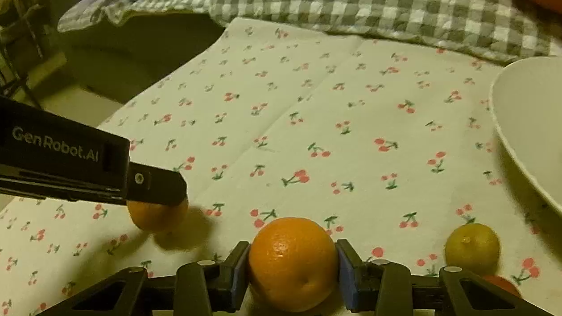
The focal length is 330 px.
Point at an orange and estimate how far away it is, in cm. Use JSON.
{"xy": [292, 253], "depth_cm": 11.4}
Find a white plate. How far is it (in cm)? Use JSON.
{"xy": [539, 98], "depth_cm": 19.8}
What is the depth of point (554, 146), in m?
0.18
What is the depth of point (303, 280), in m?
0.11
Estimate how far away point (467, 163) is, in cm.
19.3
